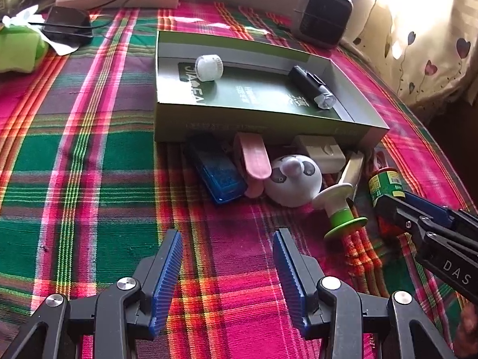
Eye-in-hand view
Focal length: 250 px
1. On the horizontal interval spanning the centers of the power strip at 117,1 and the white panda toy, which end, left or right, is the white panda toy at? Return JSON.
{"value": "right"}
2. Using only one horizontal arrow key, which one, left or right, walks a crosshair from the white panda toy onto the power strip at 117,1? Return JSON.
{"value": "left"}
